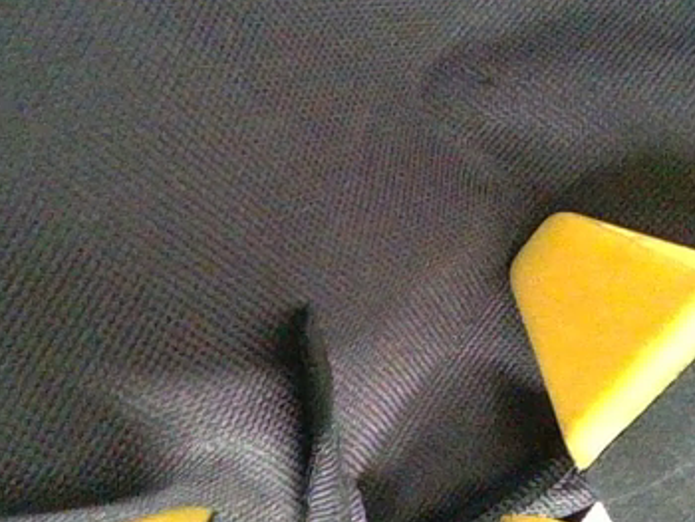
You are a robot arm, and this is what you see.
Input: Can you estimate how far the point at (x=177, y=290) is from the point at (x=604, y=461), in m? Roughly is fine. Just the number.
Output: 0.07
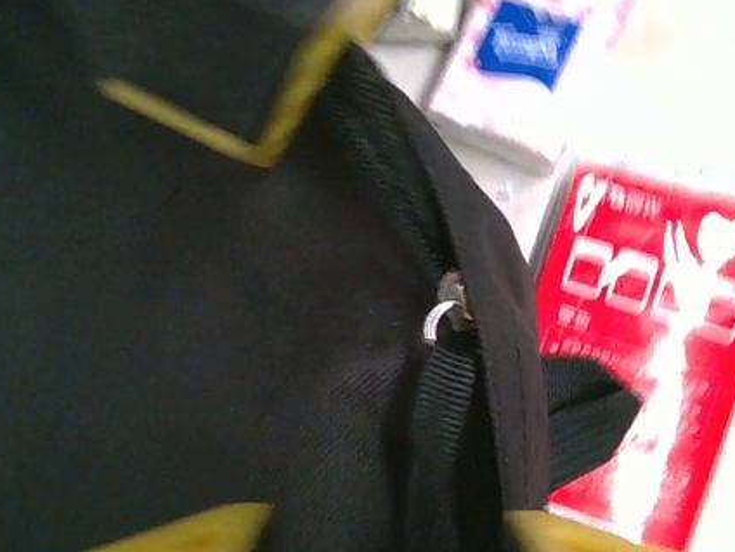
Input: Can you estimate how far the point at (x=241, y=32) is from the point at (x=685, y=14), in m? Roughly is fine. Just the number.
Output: 0.21
